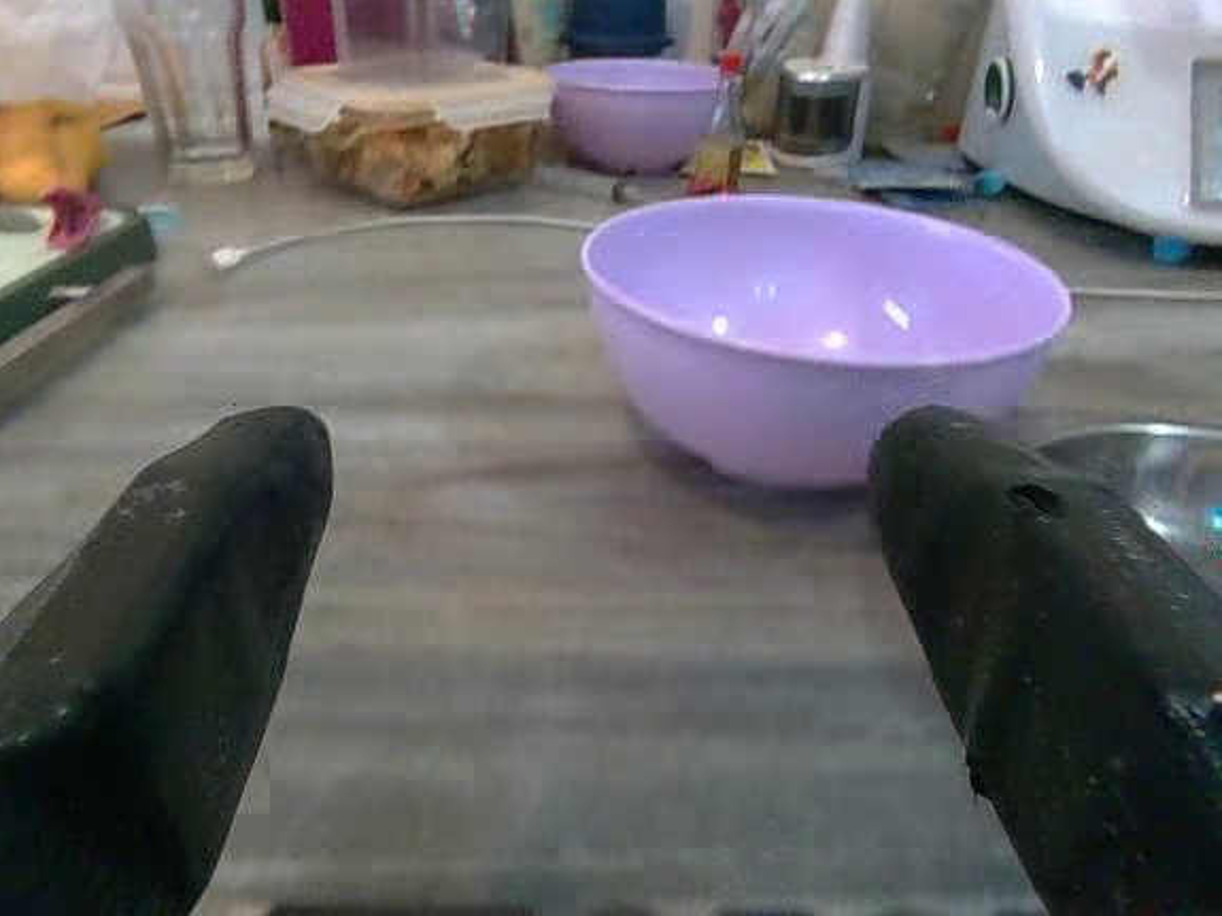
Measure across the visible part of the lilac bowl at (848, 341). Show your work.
True span ≈ 11.5 cm
Edge pixels: (604, 341), (1057, 341)
Span in pixels = 1057 − 604 = 453 px
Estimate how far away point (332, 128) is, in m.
0.494
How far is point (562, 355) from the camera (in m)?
0.343
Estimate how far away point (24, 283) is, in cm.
35.4
